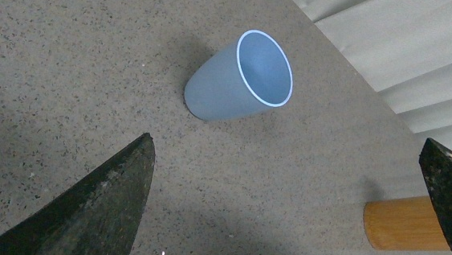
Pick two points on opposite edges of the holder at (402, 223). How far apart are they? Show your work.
Real size ~ 7.9 cm
Edge pixels: (406, 198), (406, 250)
Size in pixels = 250 - 198 = 52 px
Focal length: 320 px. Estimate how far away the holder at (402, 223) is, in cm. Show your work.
Depth = focal length * real size / size in pixels = 320 * 7.9 / 52 = 48.6 cm
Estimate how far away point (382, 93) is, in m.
0.80
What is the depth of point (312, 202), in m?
0.47
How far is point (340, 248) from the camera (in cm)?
48.4
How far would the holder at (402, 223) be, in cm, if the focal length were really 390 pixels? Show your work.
Depth = focal length * real size / size in pixels = 390 * 7.9 / 52 = 59.2 cm
